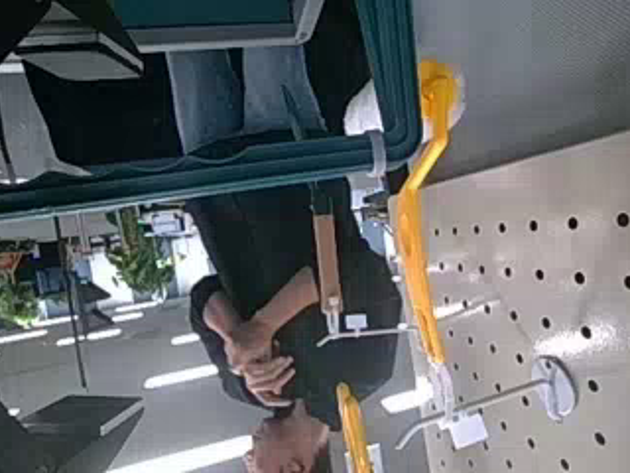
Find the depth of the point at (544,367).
The estimated depth of the point at (544,367) from the camera is 24.1 cm.

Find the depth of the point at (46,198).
The estimated depth of the point at (46,198) from the camera is 13.1 cm.

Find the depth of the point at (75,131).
The estimated depth of the point at (75,131) from the camera is 131.5 cm.

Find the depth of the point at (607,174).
The estimated depth of the point at (607,174) from the camera is 18.7 cm.

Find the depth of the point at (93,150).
The estimated depth of the point at (93,150) from the camera is 133.5 cm.

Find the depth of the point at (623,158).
The estimated depth of the point at (623,158) from the camera is 17.8 cm.

